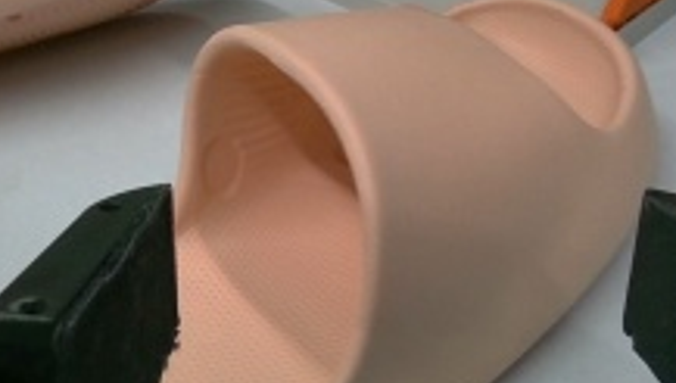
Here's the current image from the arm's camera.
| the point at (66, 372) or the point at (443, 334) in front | point at (66, 372) |
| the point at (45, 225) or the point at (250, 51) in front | point at (250, 51) |
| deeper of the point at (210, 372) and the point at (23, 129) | point at (23, 129) |
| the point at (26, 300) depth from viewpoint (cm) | 7 |
